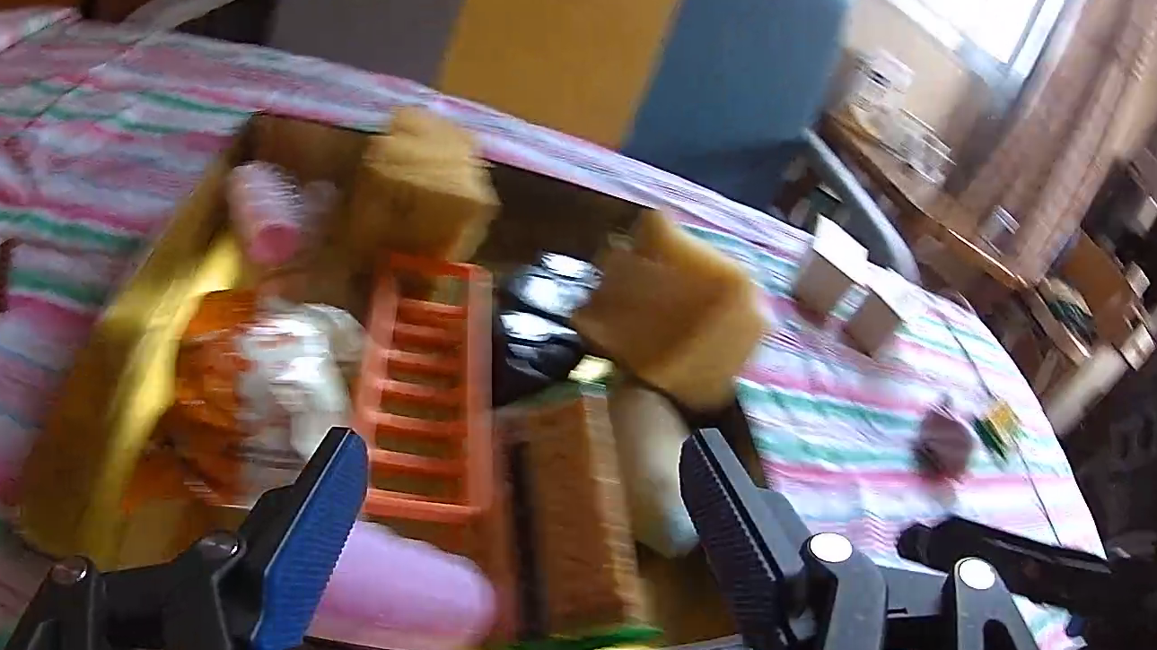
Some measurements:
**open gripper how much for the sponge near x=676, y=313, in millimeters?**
82 millimeters

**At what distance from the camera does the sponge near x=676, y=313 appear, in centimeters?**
22.4 centimeters

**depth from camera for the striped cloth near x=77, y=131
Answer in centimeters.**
30.5 centimeters

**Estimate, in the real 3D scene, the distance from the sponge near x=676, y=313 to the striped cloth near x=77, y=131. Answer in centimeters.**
43.0 centimeters

